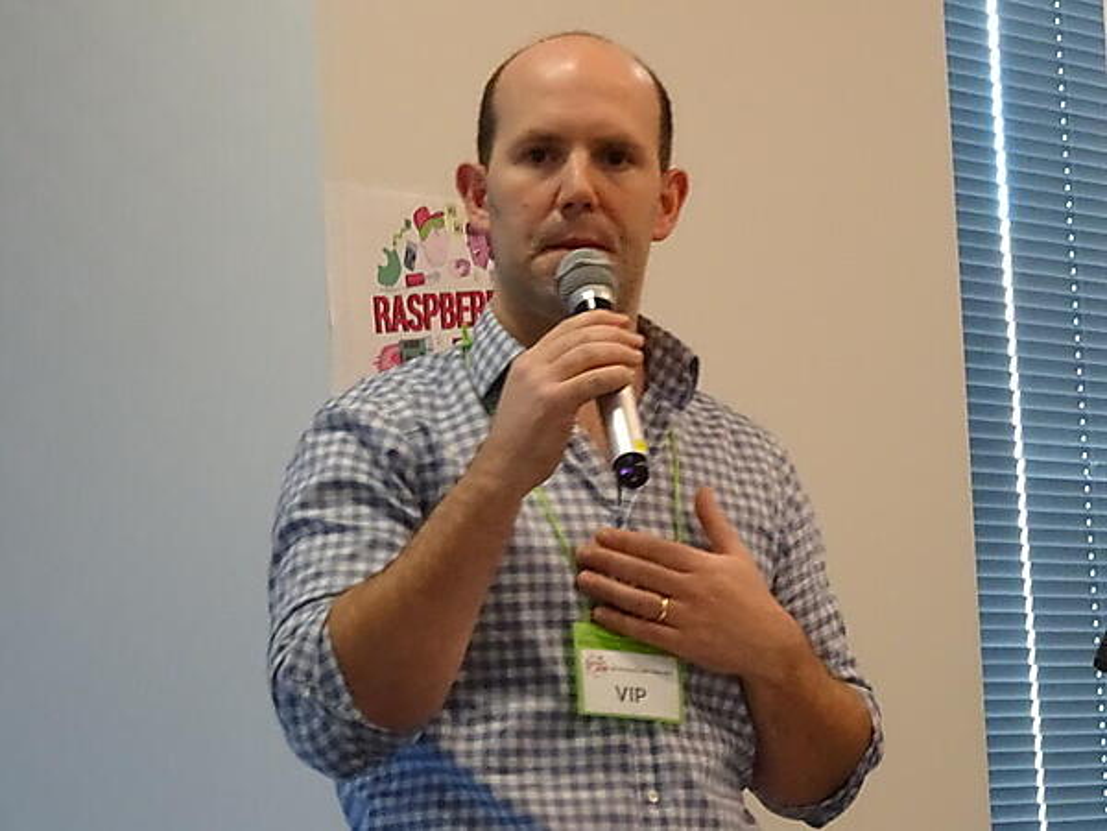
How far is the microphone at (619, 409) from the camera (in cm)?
250.0
